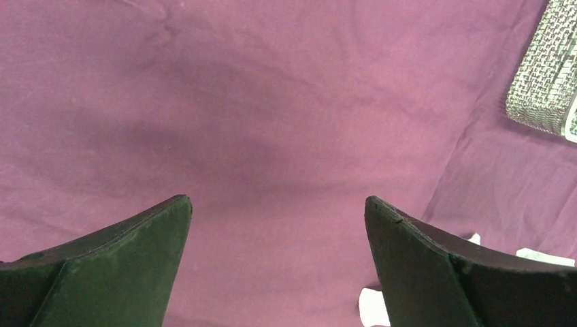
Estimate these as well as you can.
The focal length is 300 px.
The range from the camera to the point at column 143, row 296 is 10.1 cm.
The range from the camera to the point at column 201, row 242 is 25.2 cm.
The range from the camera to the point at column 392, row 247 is 10.9 cm.
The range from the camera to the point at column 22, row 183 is 18.6 cm.
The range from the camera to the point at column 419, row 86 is 27.7 cm.
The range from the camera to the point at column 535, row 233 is 47.8 cm.
